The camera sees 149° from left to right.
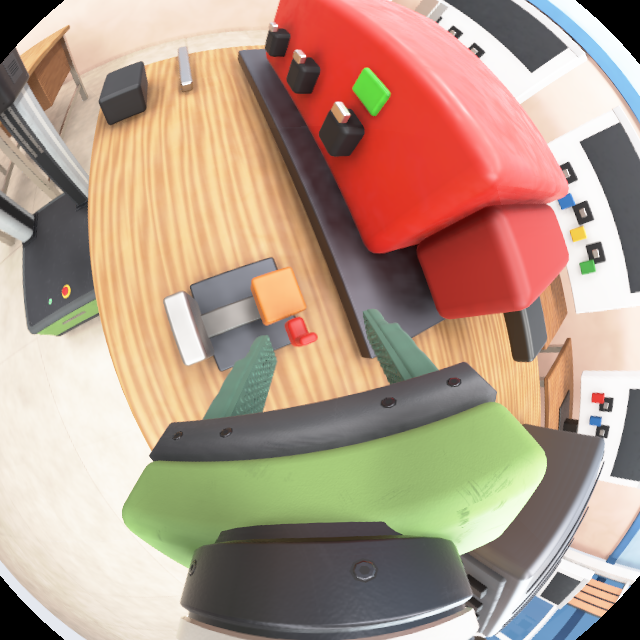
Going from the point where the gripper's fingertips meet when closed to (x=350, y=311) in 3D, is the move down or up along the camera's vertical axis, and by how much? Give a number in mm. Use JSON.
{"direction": "up", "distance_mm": 24}

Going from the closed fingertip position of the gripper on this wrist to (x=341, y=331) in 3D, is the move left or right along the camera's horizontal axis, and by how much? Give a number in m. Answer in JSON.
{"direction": "right", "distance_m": 0.030}

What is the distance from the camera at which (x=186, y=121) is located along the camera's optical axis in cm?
27.4

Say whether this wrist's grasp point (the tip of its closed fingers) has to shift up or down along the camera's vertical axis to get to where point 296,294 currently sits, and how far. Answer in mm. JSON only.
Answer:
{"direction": "up", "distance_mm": 38}

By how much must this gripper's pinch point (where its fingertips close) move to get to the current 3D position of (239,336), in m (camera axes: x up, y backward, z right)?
(-0.006, -0.089, -0.092)

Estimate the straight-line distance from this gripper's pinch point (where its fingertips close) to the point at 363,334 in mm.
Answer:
128

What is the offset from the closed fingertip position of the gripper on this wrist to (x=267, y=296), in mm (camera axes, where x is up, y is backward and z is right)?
(36, -49, -50)

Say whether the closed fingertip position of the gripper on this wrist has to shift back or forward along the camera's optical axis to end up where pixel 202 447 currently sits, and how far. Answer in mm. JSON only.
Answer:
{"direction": "back", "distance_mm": 123}

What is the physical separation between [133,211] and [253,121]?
0.242 metres

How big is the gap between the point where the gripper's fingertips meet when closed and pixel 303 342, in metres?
0.015

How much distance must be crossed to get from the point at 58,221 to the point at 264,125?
0.994 meters

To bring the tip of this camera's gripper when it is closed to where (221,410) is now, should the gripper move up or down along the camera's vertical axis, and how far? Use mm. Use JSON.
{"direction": "down", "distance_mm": 27}

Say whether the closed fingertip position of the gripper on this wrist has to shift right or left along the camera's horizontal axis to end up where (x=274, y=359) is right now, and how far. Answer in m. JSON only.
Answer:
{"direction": "left", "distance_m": 0.033}

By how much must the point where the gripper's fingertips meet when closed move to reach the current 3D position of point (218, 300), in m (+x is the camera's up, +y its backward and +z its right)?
(0.036, -0.085, -0.117)

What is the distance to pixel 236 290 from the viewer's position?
0.910ft

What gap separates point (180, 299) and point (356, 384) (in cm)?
24.0

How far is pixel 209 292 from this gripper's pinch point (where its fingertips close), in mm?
158

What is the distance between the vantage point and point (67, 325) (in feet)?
2.090

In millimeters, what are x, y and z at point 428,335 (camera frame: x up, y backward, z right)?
(-25, -368, 173)

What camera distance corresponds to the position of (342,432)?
0.059m
